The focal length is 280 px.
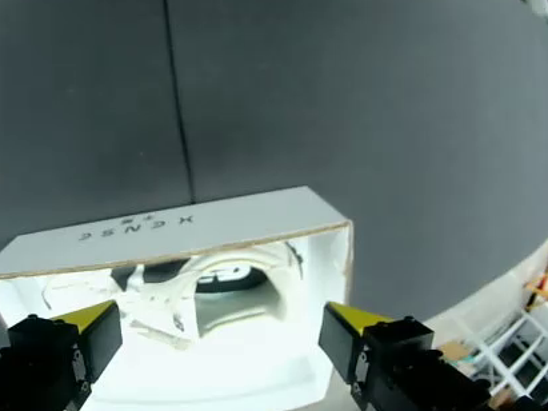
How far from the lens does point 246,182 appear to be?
11.85 inches

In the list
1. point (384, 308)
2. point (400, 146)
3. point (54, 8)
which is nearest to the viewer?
point (54, 8)

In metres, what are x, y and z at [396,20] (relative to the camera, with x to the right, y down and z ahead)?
(0.169, -0.230, 0.280)

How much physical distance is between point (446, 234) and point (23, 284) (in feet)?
2.08

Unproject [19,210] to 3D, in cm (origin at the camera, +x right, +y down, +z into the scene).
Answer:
(-30.4, 0.7, 23.7)

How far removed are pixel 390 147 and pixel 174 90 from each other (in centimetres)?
26.3

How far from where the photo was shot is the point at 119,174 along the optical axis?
10.32 inches

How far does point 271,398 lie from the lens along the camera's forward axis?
349mm

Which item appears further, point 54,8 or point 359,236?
point 359,236

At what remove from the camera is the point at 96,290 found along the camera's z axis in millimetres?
227

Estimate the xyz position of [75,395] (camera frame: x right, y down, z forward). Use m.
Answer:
(-0.054, 0.057, 0.052)

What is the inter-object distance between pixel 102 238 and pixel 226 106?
18.1 centimetres

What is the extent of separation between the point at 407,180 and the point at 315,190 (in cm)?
14.1

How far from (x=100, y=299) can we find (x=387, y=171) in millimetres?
362

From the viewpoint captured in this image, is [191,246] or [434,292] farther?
[434,292]

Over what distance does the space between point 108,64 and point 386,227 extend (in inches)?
15.43

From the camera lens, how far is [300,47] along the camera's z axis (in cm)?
26.7

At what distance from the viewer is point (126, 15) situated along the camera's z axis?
0.683ft

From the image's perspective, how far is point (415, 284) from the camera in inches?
17.17

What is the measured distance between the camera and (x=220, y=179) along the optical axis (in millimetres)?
293

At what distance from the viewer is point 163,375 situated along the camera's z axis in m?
0.37

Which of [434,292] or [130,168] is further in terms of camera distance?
[434,292]

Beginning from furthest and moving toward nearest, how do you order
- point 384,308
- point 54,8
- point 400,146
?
point 384,308 > point 400,146 > point 54,8
